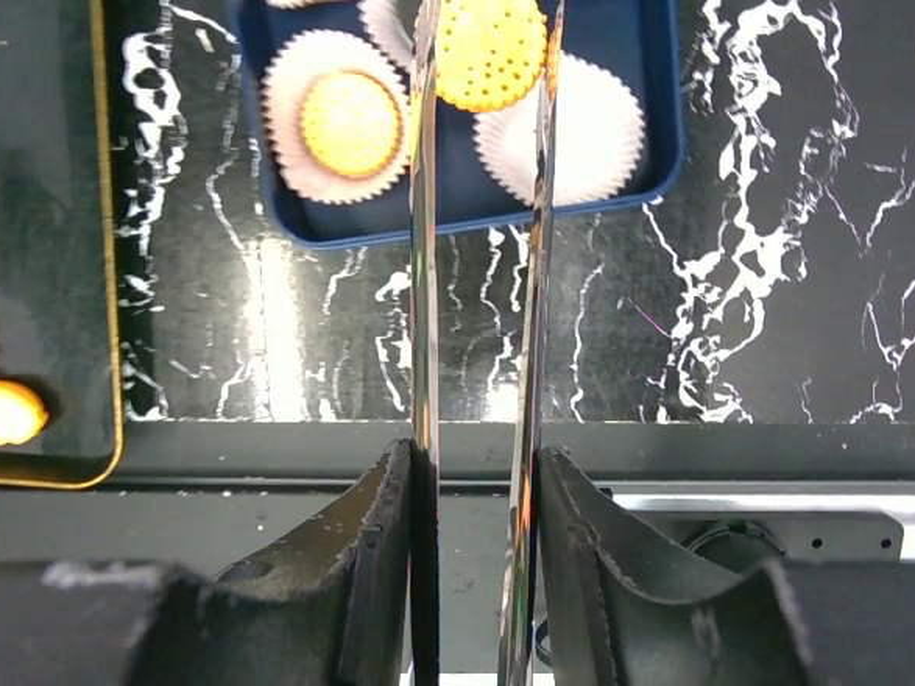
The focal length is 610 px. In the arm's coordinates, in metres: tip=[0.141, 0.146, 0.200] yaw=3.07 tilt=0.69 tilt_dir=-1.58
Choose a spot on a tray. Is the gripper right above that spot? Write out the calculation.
Tray: at (627, 38)
Spot straight below the gripper: (500, 352)
Offset right in the picture ~ 0.064 m
Offset up in the picture ~ 0.158 m
Picture right, in the arm's axes = (cos(yaw), sin(yaw)) = (cos(3.07), sin(3.07)) = (-0.997, 0.072)
Picture up, in the arm's axes = (-sin(yaw), cos(yaw)) = (-0.072, -0.997)
Move = offset right * picture right + offset up * picture up = 0.064 * (-0.997, 0.072) + 0.158 * (-0.072, -0.997) = (-0.075, -0.153) m
New position = tip + move = (0.141, 0.146) + (-0.075, -0.153) = (0.066, -0.007) m
Length of the move = sqrt((-0.075)**2 + (-0.153)**2) = 0.170 m
Lined up (within 0.02 m)? 0.170 >= 0.02, so no
